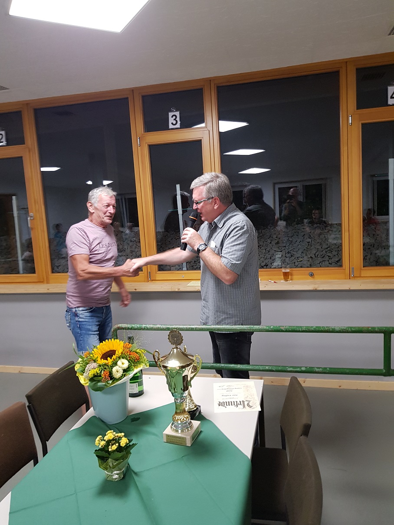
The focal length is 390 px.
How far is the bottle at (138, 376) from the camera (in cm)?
199.8
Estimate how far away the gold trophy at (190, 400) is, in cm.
176.3
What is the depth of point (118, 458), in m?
1.318
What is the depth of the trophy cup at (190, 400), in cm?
176.3
